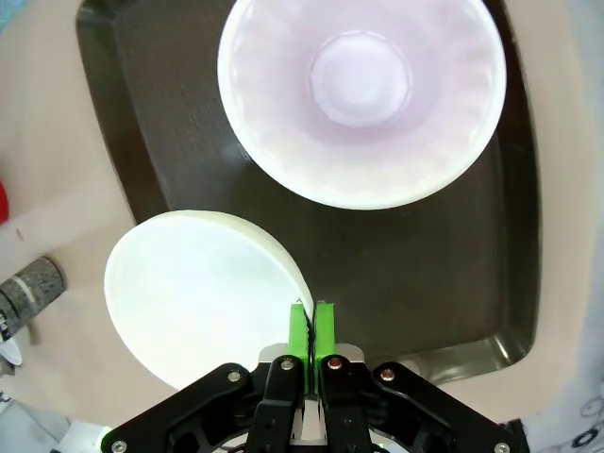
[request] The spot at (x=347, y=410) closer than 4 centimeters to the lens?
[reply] No
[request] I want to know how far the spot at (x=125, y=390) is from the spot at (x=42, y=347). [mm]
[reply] 167
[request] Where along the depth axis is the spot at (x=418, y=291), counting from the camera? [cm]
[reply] 25.4
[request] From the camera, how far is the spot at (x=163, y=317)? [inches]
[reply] 6.6
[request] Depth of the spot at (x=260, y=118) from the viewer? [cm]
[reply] 12.2
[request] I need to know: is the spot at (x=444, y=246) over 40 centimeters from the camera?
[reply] No
